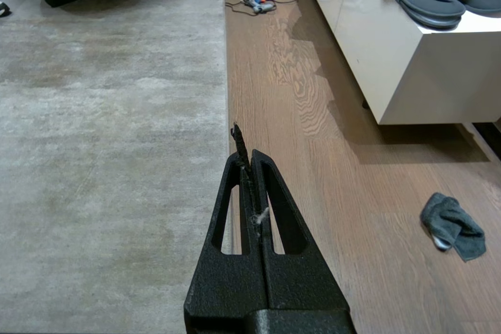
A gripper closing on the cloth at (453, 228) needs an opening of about 12 cm.
